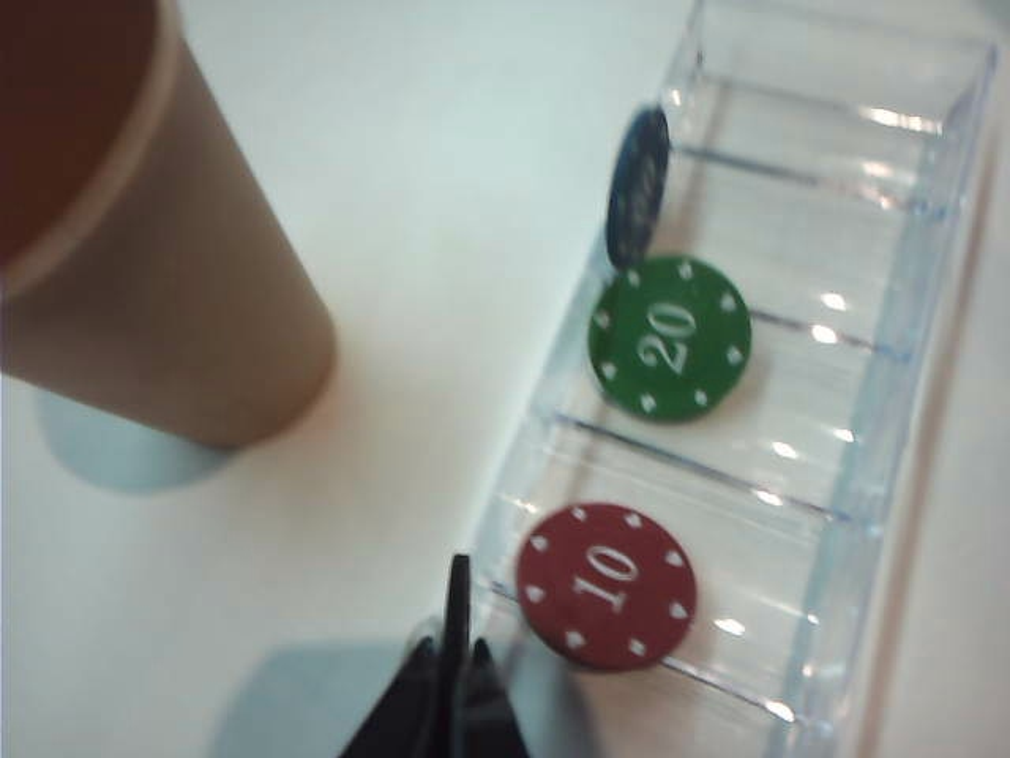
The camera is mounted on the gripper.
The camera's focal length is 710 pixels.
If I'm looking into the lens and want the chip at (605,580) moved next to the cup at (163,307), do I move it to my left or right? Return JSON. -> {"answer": "right"}
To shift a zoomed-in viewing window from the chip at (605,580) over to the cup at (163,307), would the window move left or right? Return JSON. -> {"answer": "left"}
